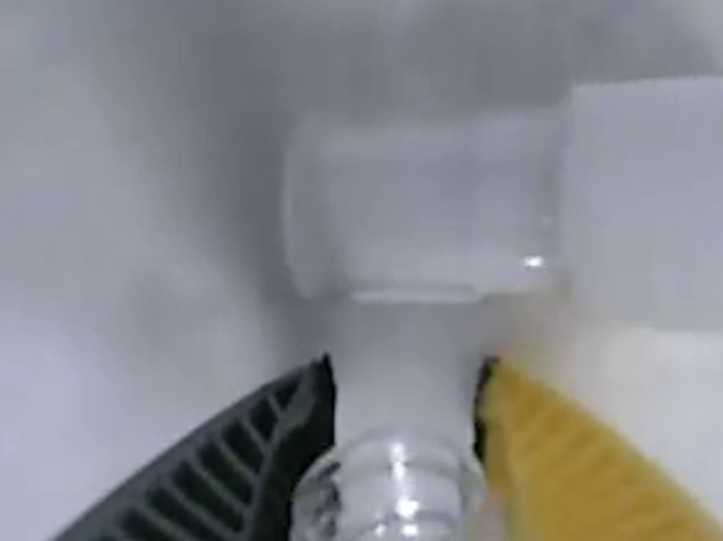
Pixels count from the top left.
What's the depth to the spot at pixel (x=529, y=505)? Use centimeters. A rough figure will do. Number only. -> 10
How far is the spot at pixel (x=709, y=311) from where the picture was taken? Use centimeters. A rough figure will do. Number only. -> 12
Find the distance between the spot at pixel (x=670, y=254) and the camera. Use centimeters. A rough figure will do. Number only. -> 12
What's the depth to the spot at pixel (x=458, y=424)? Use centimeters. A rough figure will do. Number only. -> 14
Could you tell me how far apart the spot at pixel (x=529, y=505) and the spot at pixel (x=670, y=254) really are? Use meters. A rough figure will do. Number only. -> 0.03
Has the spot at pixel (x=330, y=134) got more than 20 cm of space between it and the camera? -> no
